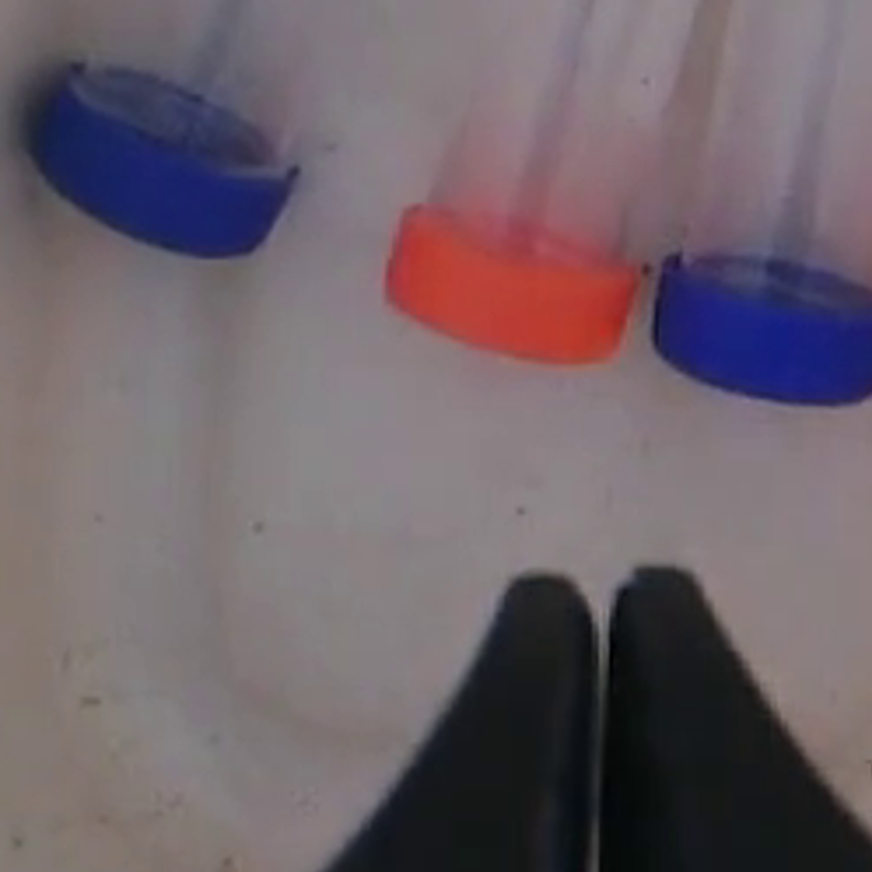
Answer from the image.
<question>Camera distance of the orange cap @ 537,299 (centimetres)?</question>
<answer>22.7 cm</answer>
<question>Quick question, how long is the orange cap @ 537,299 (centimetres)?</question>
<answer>3.3 cm</answer>
